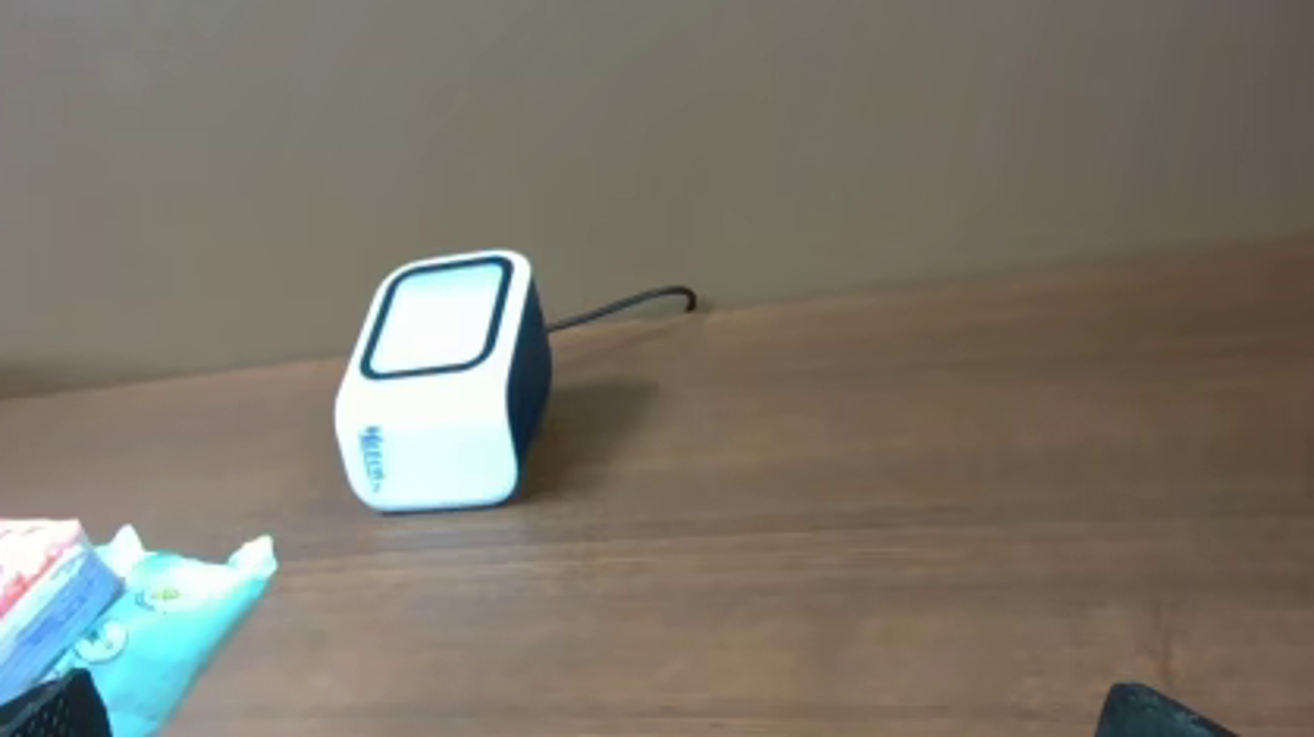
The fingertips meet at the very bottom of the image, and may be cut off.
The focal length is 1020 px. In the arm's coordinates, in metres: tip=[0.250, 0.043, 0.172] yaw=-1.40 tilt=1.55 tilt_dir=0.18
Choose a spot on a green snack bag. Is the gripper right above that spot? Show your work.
Green snack bag: pixel (152, 641)
Where the gripper would land: below the picture
Error right in the picture ≈ -0.135 m
Error up in the picture ≈ 0.131 m
Picture right, in the arm's axes = (cos(yaw), sin(yaw)) = (cos(-1.40), sin(-1.40)) = (0.170, -0.985)
Picture up, in the arm's axes = (-sin(yaw), cos(yaw)) = (0.985, 0.170)
Move = error right × picture right + error up × picture up = -0.135 × (0.170, -0.985) + 0.131 × (0.985, 0.170) = (0.106, 0.155) m
Goal = tip + move = (0.250, 0.043) + (0.106, 0.155) = (0.356, 0.198) m
Distance to move = √(0.106² + 0.155²) = 0.188 m
Lined up (within 0.02 m)? 0.188 ≥ 0.02, so no
